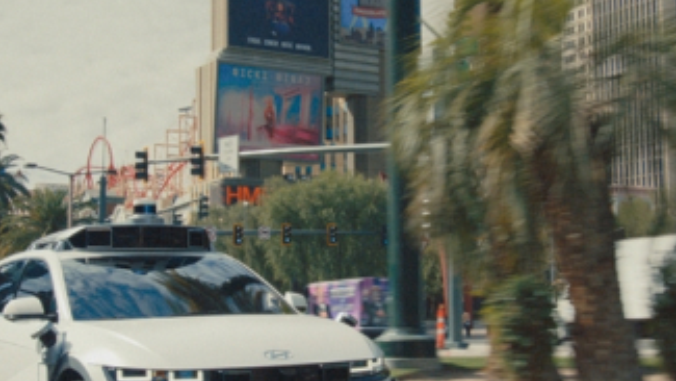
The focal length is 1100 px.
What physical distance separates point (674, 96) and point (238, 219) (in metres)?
65.9

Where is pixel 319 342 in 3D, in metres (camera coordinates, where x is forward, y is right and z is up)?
(6.82, -0.11, -0.93)

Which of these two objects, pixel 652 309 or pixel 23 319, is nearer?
pixel 23 319

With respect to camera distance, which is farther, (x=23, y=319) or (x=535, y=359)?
(x=535, y=359)

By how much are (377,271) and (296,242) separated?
5667 mm

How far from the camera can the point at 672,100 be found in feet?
42.0

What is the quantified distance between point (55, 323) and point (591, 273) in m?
7.38

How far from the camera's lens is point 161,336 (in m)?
6.66

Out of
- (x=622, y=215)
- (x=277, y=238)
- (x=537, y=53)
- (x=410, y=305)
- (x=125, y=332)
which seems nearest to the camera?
(x=125, y=332)

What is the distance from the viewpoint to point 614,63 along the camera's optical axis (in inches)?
516

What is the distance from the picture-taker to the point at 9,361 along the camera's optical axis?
804 cm

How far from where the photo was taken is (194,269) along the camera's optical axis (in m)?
8.08

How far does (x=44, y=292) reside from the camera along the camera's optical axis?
784cm

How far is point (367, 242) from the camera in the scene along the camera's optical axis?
232 ft

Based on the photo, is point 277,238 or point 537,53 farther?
point 277,238

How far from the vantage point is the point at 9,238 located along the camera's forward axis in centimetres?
7381

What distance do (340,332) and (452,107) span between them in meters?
6.73

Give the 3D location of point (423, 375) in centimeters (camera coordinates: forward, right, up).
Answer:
(1687, 130, -282)

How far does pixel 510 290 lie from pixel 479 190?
1391mm

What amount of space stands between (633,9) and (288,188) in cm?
5971

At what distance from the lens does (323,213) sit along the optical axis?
7031 centimetres

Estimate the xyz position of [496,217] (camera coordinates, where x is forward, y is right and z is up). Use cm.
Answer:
(1377, 198, -34)

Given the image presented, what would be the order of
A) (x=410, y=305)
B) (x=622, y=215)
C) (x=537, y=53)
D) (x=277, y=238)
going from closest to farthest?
(x=537, y=53), (x=622, y=215), (x=410, y=305), (x=277, y=238)
